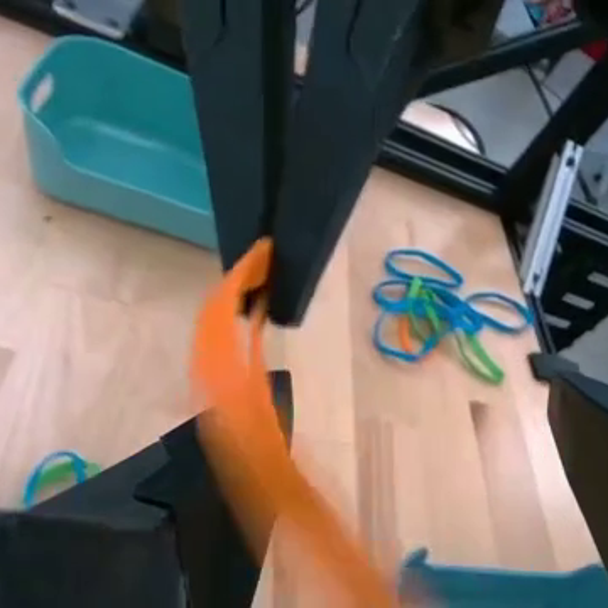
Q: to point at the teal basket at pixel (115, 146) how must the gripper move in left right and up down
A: Left 19.2 centimeters, up 3.3 centimeters.
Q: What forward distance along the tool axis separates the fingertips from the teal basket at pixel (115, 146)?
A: Approximately 30.1 centimeters.
